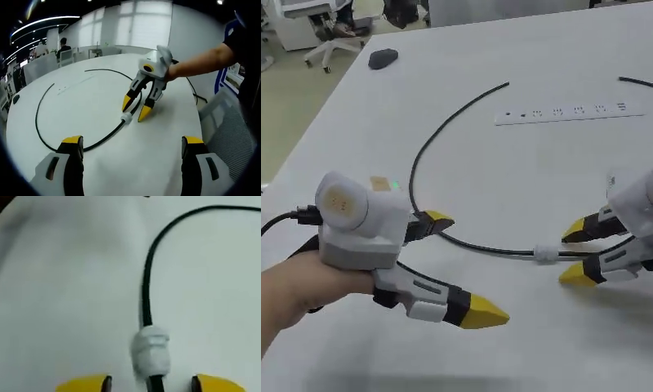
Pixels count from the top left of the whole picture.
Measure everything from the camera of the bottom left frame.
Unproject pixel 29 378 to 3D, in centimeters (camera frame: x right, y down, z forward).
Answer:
(-6.9, 5.9, 12.3)

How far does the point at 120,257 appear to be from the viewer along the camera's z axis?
0.210m

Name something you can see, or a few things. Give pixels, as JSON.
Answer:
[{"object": "cable", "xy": [149, 263]}]

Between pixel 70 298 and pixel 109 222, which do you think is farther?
pixel 109 222

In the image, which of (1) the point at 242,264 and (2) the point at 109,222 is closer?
(1) the point at 242,264

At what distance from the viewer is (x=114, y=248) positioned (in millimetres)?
220

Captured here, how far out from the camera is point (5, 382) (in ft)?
0.392

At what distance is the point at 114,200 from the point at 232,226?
18.7 cm

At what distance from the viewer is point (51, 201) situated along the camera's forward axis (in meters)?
0.326

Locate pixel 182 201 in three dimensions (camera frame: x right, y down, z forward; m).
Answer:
(0.083, -0.148, 0.305)

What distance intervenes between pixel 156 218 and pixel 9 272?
0.640 ft

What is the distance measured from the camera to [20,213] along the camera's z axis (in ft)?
0.991

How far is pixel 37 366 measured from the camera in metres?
0.130

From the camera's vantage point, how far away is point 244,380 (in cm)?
11.8

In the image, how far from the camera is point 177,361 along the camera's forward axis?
0.132 metres

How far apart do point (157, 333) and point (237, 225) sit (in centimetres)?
21.6

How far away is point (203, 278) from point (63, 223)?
19.6 cm

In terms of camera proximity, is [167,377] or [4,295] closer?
[167,377]
